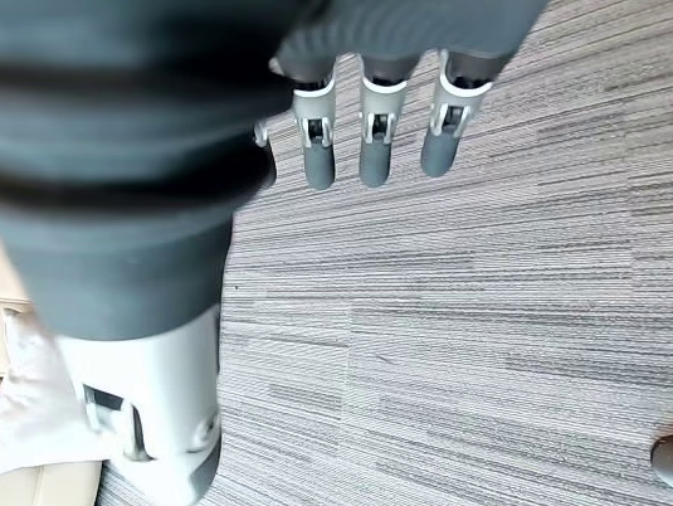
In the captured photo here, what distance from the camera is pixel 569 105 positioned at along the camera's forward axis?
0.660 m

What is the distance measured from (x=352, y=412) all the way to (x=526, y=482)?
293 mm

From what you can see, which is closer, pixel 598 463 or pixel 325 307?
pixel 598 463

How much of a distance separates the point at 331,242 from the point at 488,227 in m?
0.321

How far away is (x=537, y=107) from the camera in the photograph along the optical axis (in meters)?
0.687

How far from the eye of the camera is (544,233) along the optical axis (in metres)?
0.643

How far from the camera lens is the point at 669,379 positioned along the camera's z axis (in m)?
0.536

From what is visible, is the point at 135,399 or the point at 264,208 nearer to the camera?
the point at 135,399

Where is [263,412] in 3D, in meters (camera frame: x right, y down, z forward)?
(-0.164, 0.359, 0.874)

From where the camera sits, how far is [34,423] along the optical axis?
0.890 metres

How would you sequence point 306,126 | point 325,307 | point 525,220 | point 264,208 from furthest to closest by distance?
point 264,208
point 325,307
point 525,220
point 306,126

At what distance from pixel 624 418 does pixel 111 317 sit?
668 millimetres

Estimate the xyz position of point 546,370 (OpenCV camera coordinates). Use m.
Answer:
(0.302, 0.171, 0.608)

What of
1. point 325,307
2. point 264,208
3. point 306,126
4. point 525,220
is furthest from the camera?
point 264,208

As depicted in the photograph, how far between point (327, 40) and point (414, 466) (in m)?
0.731

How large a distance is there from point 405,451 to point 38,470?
1.016 meters

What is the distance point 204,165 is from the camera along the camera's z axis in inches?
2.32

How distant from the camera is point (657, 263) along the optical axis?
1.852 feet

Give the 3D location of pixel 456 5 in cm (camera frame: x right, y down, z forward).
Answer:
(2.2, -4.7, 7.9)

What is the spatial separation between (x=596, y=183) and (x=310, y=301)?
542 millimetres

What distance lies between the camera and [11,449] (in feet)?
2.827

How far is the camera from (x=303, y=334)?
2.832 feet

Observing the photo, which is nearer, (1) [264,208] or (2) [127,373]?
(2) [127,373]
